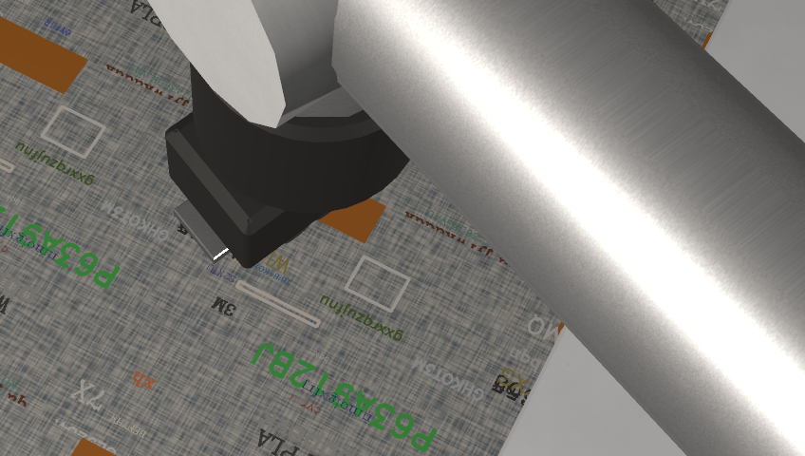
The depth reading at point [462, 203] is 34.6 cm.
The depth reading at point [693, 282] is 30.9 cm.
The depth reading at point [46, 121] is 162.2 cm.
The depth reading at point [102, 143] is 161.5 cm.
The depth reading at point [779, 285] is 30.3 cm.
